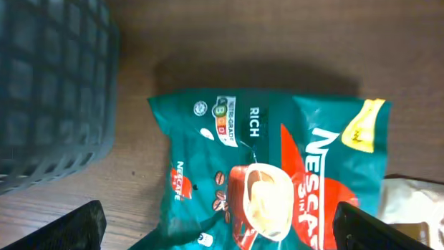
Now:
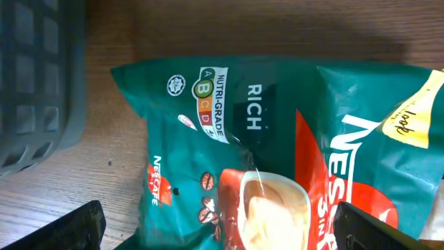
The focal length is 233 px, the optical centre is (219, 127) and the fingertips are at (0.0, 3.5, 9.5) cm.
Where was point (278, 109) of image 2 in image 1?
[269, 124]
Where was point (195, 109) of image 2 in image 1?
[214, 124]
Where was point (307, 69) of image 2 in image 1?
[288, 98]
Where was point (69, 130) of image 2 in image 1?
[104, 144]
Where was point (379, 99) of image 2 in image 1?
[335, 118]
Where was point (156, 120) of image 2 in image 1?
[179, 135]
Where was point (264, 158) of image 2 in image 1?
[261, 155]
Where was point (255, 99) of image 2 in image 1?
[254, 117]
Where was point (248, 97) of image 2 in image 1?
[250, 115]
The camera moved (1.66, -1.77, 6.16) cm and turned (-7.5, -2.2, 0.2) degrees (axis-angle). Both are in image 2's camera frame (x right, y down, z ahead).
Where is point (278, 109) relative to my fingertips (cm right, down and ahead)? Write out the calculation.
In image 1: (269, 124)
Lens distortion: small
Corrected for the turn = (269, 124) rotated by (7.5, 2.2, -0.2) degrees = (279, 93)
Disparity in y = 93 - 109 = -16 px
Pixels from centre = 93 - 127 = -34 px
Depth = (focal length * move down - pixels from centre * move ahead) / disparity = (233 * (-1.77) - (-34) * 6.16) / (-16) = (-412.41 - (-209.44)) / (-16) = -202.97 / (-16) = 12.7 cm
Right of the camera = (x - centre x) * depth / focal length = (278 - 219) * 12.7 / 233 = 3.2 cm
Down from the camera = (y - centre y) * depth / focal length = (109 - 127) * 12.7 / 233 = -1.0 cm
Offset = (right, down, depth) - fingertips = (3.2, -1.0, 12.7) - (0.0, 3.5, 9.5) = (3.2, -4.5, 3.2) cm
Between the fingers? no
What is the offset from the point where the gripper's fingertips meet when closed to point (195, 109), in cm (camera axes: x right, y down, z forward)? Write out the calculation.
In image 1: (214, 124)
Lens distortion: small
Corrected for the turn = (214, 124) rotated by (7.5, 2.2, -0.2) degrees = (223, 93)
Disparity in x = 223 - 195 = 28 px
Pixels from centre = 223 - 219 = 4 px
Depth = (focal length * move right - pixels from centre * move ahead) / disparity = (233 * 1.66 - 4 * 6.16) / 28 = (386.78 - 24.64) / 28 = 362.14 / 28 = 12.9 cm
Right of the camera = (x - centre x) * depth / focal length = (195 - 219) * 12.9 / 233 = -1.3 cm
Down from the camera = (y - centre y) * depth / focal length = (109 - 127) * 12.9 / 233 = -1.0 cm
Offset = (right, down, depth) - fingertips = (-1.3, -1.0, 12.9) - (0.0, 3.5, 9.5) = (-1.3, -4.5, 3.4) cm
Between the fingers? no
